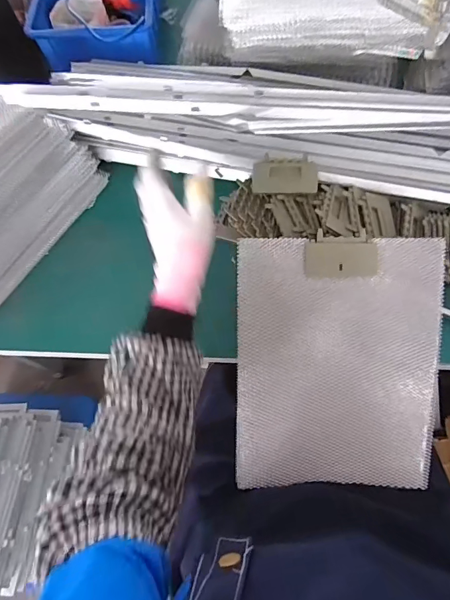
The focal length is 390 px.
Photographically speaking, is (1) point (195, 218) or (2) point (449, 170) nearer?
(1) point (195, 218)

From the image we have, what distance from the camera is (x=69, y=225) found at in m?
0.611

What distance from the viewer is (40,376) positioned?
4.343ft

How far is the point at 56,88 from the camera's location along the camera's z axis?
1.560ft

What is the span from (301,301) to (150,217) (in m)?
0.209

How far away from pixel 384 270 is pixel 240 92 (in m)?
0.294

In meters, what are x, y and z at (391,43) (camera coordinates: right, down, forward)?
(0.207, -0.318, 0.471)

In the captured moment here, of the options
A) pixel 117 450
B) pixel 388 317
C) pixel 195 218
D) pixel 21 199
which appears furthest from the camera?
pixel 21 199

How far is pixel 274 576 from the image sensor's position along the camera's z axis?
25.0 centimetres

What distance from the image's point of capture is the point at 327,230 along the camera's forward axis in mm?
488

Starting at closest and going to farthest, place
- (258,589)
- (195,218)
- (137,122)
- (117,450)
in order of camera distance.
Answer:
(258,589) → (117,450) → (195,218) → (137,122)

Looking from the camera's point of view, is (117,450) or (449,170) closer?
(117,450)

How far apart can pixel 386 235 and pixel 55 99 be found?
436 millimetres

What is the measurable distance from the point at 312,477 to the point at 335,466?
35 mm

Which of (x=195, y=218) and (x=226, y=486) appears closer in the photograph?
(x=195, y=218)

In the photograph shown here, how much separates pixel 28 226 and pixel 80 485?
367mm

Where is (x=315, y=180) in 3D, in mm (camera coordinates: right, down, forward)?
(122, -160, 514)

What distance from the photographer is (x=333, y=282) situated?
0.482m

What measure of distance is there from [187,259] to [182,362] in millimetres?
105

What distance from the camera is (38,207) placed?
1.828ft

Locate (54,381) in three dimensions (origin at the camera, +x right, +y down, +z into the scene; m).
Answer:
(-0.550, 0.264, 1.306)

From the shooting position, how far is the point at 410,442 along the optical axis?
0.509m

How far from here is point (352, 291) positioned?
48.2cm
